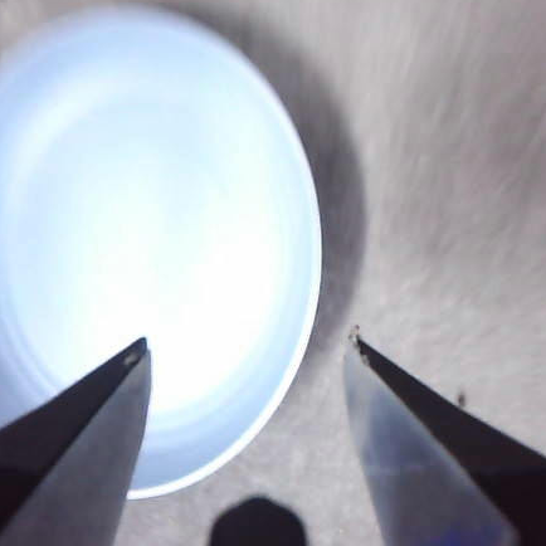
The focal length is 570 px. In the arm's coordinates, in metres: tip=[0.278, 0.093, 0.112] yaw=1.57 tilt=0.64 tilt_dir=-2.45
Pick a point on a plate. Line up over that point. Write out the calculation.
Plate: pixel (122, 196)
Where the gripper would land: (364, 348)
Error right in the image ≈ -0.110 m
Error up in the image ≈ 0.065 m
Image right, in the arm's axes = (cos(yaw), sin(yaw)) = (cos(1.57), sin(1.57)) = (0.001, 1.000)
Image up, in the arm's axes = (-sin(yaw), cos(yaw)) = (-1.000, 0.001)
Move = error right · image right + error up · image up = -0.110 · (0.001, 1.000) + 0.065 · (-1.000, 0.001) = (-0.065, -0.110) m
Target = tip + move = (0.278, 0.093) + (-0.065, -0.110) = (0.213, -0.017) m
Length of the move = √((-0.065)² + (-0.110)²) = 0.128 m
Lined up already (within 0.02 m)? 0.128 ≥ 0.02, so no
